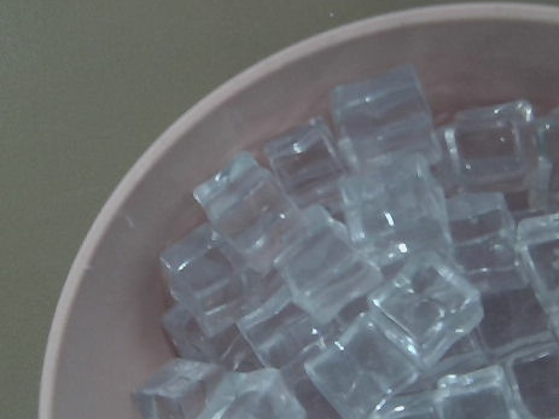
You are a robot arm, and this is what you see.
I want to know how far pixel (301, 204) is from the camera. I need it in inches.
Pixel (301, 204) appears at a camera distance of 6.0 in.
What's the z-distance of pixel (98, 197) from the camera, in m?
Looking through the camera, pixel (98, 197) is about 0.237 m away.
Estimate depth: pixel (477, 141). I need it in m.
The camera is separated from pixel (477, 141) by 0.149 m.
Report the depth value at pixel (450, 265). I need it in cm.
From where the picture was taken, pixel (450, 265) is about 15.2 cm away.
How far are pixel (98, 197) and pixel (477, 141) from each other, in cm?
distance from pixel (98, 197) to pixel (477, 141) is roughly 15.7 cm
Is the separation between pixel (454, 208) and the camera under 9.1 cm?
no
